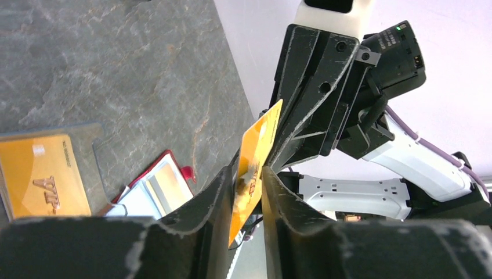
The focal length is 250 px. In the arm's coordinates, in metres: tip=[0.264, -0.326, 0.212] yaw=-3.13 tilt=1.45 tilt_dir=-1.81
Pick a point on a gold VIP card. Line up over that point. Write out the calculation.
Gold VIP card: at (42, 186)
Spot straight below the gripper: (60, 198)
Error right in the image ≈ -0.018 m
Error up in the image ≈ 0.007 m
Image right, in the arm's axes = (cos(yaw), sin(yaw)) = (cos(-3.13), sin(-3.13)) = (-1.000, -0.012)
Image up, in the arm's axes = (-sin(yaw), cos(yaw)) = (0.012, -1.000)
Move = error right × image right + error up × image up = -0.018 × (-1.000, -0.012) + 0.007 × (0.012, -1.000) = (0.018, -0.007) m
Target = tip + move = (0.264, -0.326) + (0.018, -0.007) = (0.282, -0.333) m
Distance to move = √(0.018² + (-0.007)²) = 0.019 m
Lined up to begin with (within 0.02 m)? 0.019 < 0.02, so yes
